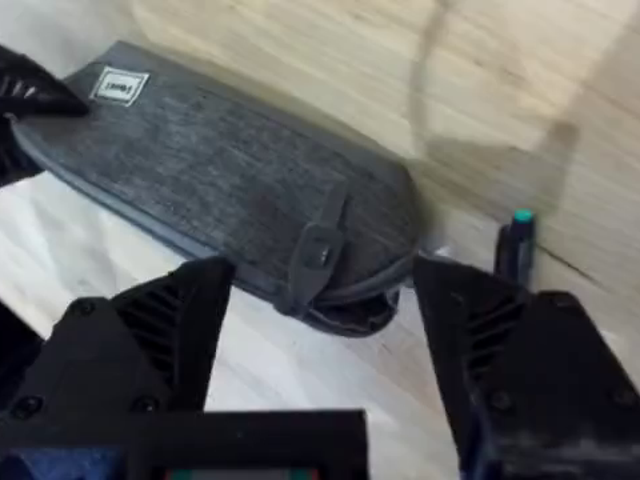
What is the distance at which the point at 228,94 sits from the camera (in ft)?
0.83

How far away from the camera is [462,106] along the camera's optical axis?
0.21 meters

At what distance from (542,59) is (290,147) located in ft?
0.37

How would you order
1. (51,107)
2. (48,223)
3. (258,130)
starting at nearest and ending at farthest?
(258,130), (51,107), (48,223)

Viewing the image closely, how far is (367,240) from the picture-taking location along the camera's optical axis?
210 mm

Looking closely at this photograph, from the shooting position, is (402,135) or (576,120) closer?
(576,120)

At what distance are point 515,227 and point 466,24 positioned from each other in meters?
0.09

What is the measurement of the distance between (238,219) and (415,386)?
167mm

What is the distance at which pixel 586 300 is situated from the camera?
0.23 meters

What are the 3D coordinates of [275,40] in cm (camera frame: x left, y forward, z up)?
(2.3, 25.0, 10.3)

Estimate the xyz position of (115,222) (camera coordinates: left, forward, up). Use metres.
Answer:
(0.170, 0.404, 0.015)

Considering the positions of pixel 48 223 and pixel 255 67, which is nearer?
pixel 255 67

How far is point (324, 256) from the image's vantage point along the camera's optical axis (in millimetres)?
201

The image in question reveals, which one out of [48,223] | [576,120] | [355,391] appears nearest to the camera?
[576,120]

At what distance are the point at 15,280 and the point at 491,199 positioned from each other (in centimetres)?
55.4

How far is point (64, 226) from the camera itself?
0.45 m

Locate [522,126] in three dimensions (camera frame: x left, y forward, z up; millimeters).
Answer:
(-85, 206, 48)

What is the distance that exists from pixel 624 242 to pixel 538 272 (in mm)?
39

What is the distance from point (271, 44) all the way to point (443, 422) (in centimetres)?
24.5

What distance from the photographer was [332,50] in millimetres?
236

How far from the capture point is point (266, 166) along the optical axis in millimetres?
223

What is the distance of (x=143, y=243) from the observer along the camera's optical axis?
0.40 m
